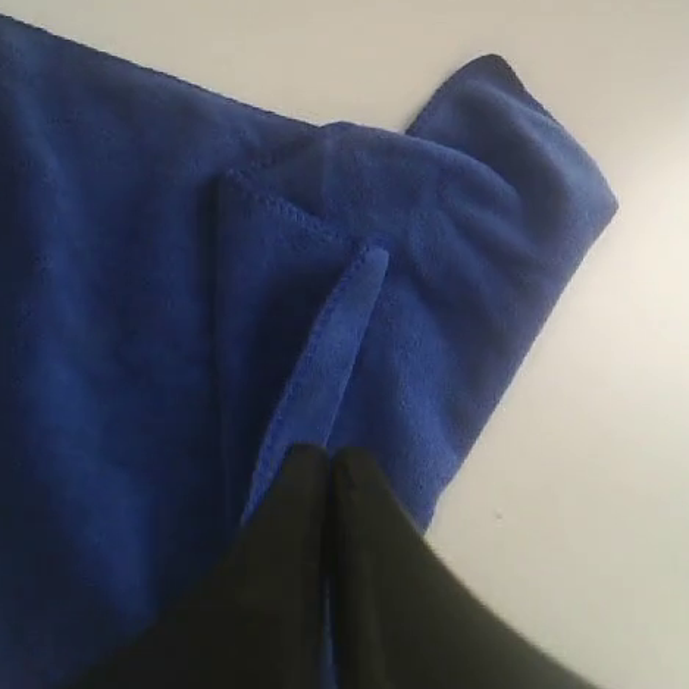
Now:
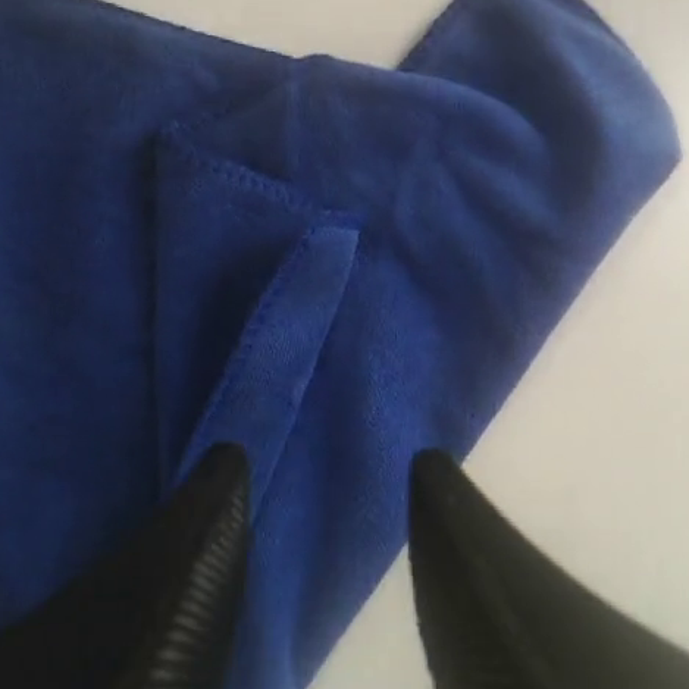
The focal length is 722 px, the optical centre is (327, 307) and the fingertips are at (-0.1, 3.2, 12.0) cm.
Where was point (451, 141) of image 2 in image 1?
[448, 191]
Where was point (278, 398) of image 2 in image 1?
[331, 391]
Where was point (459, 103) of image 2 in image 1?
[454, 160]
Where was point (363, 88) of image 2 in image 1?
[384, 146]
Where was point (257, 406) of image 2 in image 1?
[318, 397]
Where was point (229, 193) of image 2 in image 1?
[281, 224]
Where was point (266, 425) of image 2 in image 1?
[322, 413]
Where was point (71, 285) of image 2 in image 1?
[145, 299]
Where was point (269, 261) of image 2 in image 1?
[322, 277]
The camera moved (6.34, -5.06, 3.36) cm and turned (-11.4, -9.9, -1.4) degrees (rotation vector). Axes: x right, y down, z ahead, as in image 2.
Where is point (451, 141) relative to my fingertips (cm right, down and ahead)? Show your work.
Match in image 1: (448, 191)
Lens distortion: small
With the camera's turn undone = (448, 191) rotated by (11.4, 9.9, 1.4) degrees = (598, 32)
Shift in x = 598 - 451 = 147 px
Pixels from centre = 598 - 327 = 271 px
Depth = (focal length · move right - pixels from centre · move ahead) / shift = (722 · 6.34 - 271 · 3.36) / 147 = (4577.48 - 910.56) / 147 = 3666.92 / 147 = 24.9 cm
Right of the camera = (x - centre x) · depth / focal length = (451 - 327) · 24.9 / 722 = 4.3 cm
Down from the camera = (y - centre y) · depth / focal length = (141 - 307) · 24.9 / 722 = -5.7 cm
Offset = (right, down, depth) - fingertips = (4.3, -5.7, 24.9) - (-0.1, 3.2, 12.0) = (4.4, -8.9, 12.9) cm
Is that point where the fingertips would close? no
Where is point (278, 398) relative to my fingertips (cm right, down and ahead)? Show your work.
Match in image 1: (331, 391)
Lens distortion: small
With the camera's turn undone = (331, 391) rotated by (11.4, 9.9, 1.4) degrees = (457, 248)
Shift in x = 457 - 278 = 179 px
Pixels from centre = 457 - 327 = 130 px
Depth = (focal length · move right - pixels from centre · move ahead) / shift = (722 · 6.34 - 130 · 3.36) / 179 = (4577.48 - 436.8) / 179 = 4140.68 / 179 = 23.1 cm
Right of the camera = (x - centre x) · depth / focal length = (278 - 327) · 23.1 / 722 = -1.6 cm
Down from the camera = (y - centre y) · depth / focal length = (398 - 307) · 23.1 / 722 = 2.9 cm
Offset = (right, down, depth) - fingertips = (-1.6, 2.9, 23.1) - (-0.1, 3.2, 12.0) = (-1.5, -0.3, 11.1) cm
Is that point where the fingertips would close? no
